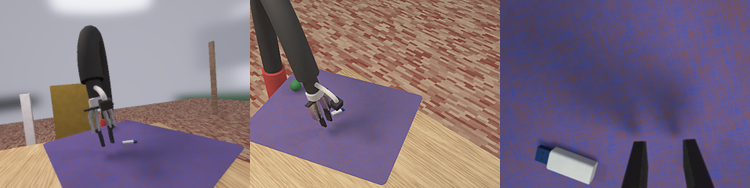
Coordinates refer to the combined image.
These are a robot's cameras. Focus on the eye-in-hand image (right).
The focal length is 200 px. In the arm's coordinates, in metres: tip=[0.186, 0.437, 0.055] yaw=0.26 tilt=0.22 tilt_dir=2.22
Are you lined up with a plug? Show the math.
Plug: pixel (567, 163)
Where the gripper would land: (667, 137)
Offset right in the picture ≈ -0.076 m
Offset up in the picture ≈ -0.016 m
Picture right, in the arm's axes = (cos(yaw), sin(yaw)) = (cos(0.26), sin(0.26)) = (0.966, 0.257)
Picture up, in the arm's axes = (-sin(yaw), cos(yaw)) = (-0.257, 0.966)
Move = offset right · picture right + offset up · picture up = -0.076 · (0.966, 0.257) + (-0.016) · (-0.257, 0.966) = (-0.069, -0.035) m
Target = tip + move = (0.186, 0.437) + (-0.069, -0.035) = (0.117, 0.402) m
Distance to move = √((-0.069)² + (-0.035)²) = 0.077 m
Lined up (within 0.02 m)? 0.077 ≥ 0.02, so no
